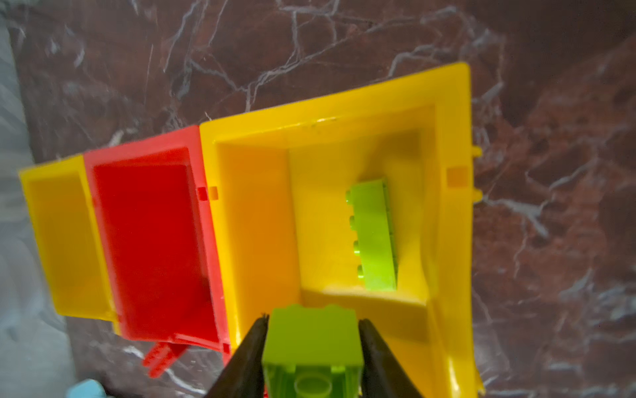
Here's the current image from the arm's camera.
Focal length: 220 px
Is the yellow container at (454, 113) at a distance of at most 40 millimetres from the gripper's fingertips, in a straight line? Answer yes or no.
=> No.
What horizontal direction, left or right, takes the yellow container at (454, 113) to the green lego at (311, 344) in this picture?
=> left
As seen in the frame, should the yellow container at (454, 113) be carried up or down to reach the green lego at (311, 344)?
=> down
